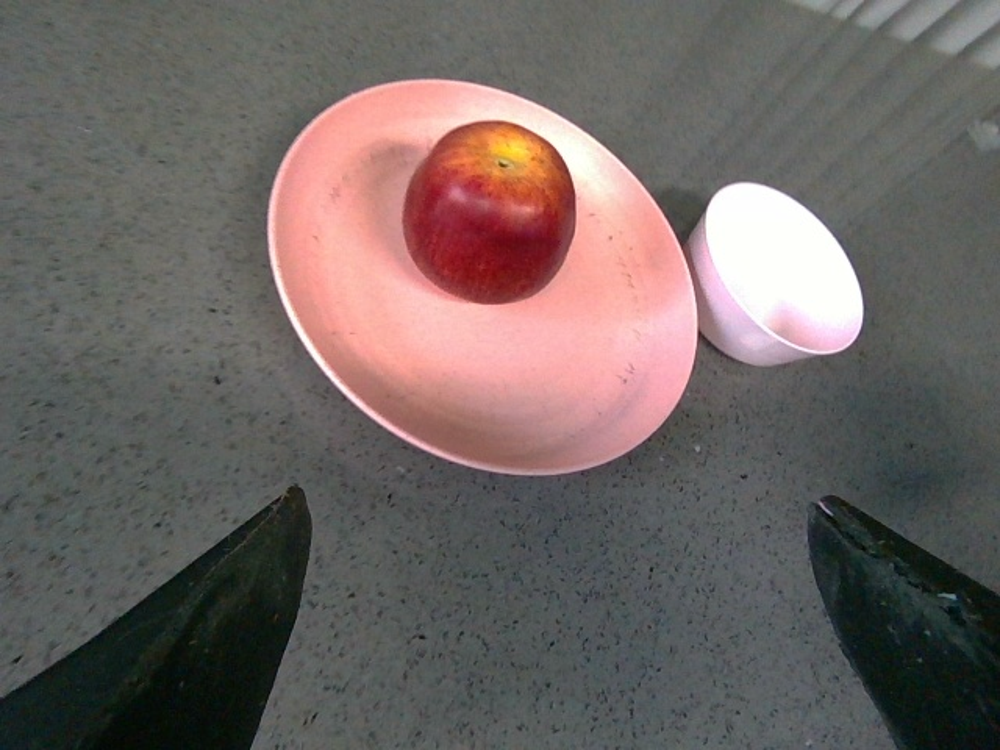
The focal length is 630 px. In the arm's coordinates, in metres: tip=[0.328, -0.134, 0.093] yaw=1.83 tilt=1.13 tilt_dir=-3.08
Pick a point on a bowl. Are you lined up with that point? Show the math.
Bowl: pixel (775, 282)
Spot straight below the gripper: (341, 655)
Gap right in the picture ≈ 0.243 m
Gap up in the picture ≈ 0.243 m
Picture right, in the arm's axes = (cos(yaw), sin(yaw)) = (cos(1.83), sin(1.83)) = (-0.256, 0.967)
Picture up, in the arm's axes = (-sin(yaw), cos(yaw)) = (-0.967, -0.256)
Move = gap right × picture right + gap up × picture up = 0.243 × (-0.256, 0.967) + 0.243 × (-0.967, -0.256) = (-0.297, 0.173) m
Target = tip + move = (0.328, -0.134) + (-0.297, 0.173) = (0.031, 0.039) m
Distance to move = √((-0.297)² + 0.173²) = 0.344 m
Lined up (within 0.02 m)? 0.344 ≥ 0.02, so no
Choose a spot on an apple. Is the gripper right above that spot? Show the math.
Apple: pixel (491, 196)
Spot straight below the gripper: (341, 655)
Gap right in the picture ≈ 0.020 m
Gap up in the picture ≈ 0.169 m
Picture right, in the arm's axes = (cos(yaw), sin(yaw)) = (cos(1.83), sin(1.83)) = (-0.256, 0.967)
Picture up, in the arm's axes = (-sin(yaw), cos(yaw)) = (-0.967, -0.256)
Move = gap right × picture right + gap up × picture up = 0.020 × (-0.256, 0.967) + 0.169 × (-0.967, -0.256) = (-0.169, -0.024) m
Target = tip + move = (0.328, -0.134) + (-0.169, -0.024) = (0.159, -0.158) m
Distance to move = √((-0.169)² + (-0.024)²) = 0.171 m
Lined up (within 0.02 m)? 0.171 ≥ 0.02, so no
